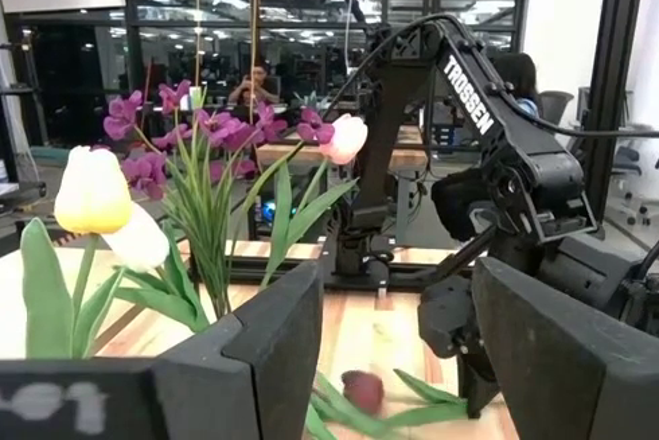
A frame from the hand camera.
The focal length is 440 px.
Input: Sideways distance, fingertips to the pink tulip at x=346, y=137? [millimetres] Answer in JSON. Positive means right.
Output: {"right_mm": -27}
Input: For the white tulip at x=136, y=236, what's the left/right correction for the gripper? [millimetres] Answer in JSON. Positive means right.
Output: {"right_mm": -166}
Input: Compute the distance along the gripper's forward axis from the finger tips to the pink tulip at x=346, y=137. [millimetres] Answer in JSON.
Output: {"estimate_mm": 297}
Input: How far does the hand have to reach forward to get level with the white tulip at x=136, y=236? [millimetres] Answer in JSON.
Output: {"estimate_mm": 173}
